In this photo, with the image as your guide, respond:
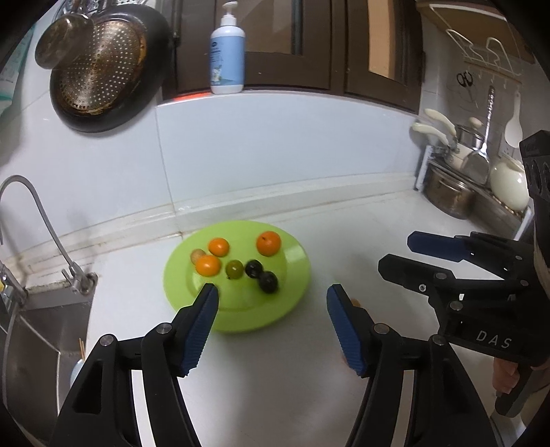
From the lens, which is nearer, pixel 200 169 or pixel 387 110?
pixel 200 169

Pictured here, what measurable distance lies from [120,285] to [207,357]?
201 mm

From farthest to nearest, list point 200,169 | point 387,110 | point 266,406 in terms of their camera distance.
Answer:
point 387,110 > point 200,169 > point 266,406

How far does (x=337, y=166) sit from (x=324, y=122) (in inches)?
4.46

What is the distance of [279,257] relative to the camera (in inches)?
13.14

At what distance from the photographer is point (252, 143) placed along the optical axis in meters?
0.357

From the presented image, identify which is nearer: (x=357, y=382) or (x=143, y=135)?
(x=357, y=382)

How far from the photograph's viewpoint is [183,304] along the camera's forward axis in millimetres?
248

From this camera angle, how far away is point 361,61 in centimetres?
36.3

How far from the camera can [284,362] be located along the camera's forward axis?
208mm

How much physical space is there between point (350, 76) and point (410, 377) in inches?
23.59

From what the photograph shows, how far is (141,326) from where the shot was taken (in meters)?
0.230

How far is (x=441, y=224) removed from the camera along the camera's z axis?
1.432 ft

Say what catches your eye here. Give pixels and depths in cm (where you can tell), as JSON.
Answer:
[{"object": "lime green plate", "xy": [292, 275], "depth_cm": 29.8}, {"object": "soap bottle", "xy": [227, 52]}, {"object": "pan", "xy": [103, 72]}]

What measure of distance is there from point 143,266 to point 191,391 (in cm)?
23.2

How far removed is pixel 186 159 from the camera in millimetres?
329

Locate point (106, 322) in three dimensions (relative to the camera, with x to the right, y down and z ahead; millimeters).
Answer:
(-249, 133, 223)

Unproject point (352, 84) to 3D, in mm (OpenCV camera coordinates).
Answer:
(199, -369, 400)
